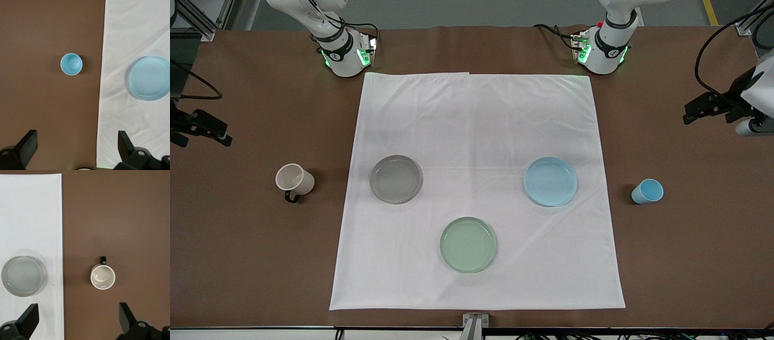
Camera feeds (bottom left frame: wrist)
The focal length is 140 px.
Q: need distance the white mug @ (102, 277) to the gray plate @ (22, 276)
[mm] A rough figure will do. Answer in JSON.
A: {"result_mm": 358}
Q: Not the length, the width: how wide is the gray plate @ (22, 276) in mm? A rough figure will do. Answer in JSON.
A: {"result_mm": 190}
